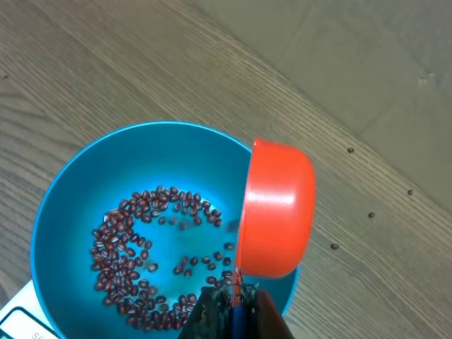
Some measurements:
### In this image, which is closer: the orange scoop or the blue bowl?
the orange scoop

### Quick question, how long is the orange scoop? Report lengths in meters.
approximately 0.055 meters

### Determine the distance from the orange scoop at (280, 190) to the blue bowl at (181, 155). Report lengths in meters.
approximately 0.153 meters

